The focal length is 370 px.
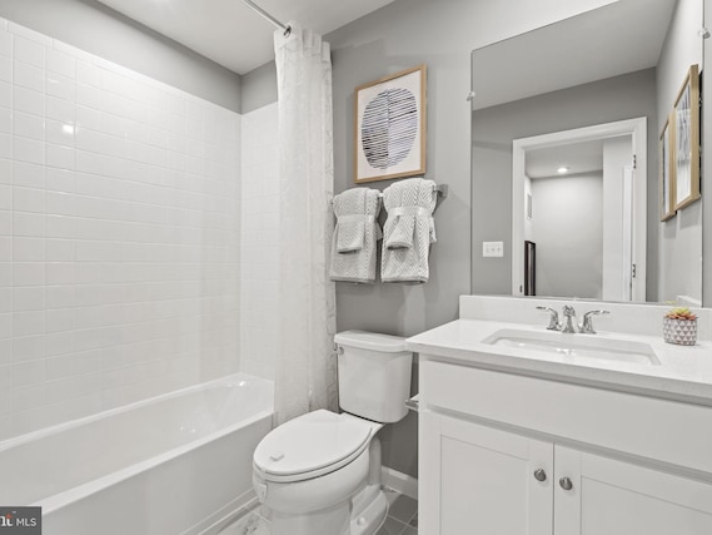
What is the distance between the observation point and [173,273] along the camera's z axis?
220cm

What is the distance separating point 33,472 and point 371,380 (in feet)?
4.90

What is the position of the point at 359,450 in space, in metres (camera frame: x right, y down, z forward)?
(0.01, 0.71, 1.43)

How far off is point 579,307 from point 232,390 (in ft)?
6.73

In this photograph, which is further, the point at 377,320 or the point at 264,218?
the point at 264,218

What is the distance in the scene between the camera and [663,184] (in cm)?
129

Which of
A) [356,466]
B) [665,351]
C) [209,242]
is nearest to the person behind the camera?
[665,351]

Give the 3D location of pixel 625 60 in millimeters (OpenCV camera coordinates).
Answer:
(983, -755, 1344)

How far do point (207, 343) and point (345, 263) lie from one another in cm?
115

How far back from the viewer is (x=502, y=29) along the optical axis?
1599 millimetres

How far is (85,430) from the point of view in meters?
1.77

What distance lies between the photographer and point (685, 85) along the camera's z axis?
1245mm

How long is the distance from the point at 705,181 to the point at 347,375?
5.07 feet

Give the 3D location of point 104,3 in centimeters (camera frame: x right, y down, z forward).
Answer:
(-128, -135, 187)

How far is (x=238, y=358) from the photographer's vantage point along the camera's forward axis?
8.44 ft

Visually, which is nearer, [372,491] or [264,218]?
[372,491]

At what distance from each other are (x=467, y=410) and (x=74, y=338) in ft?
6.00

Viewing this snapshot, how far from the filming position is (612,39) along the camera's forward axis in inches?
54.2

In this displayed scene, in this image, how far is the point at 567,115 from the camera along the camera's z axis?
4.77 feet

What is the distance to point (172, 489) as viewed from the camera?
1482 mm

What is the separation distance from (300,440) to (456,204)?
1.23m

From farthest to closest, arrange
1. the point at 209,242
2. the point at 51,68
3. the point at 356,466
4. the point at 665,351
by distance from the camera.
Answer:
the point at 209,242, the point at 51,68, the point at 356,466, the point at 665,351

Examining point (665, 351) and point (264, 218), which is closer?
point (665, 351)
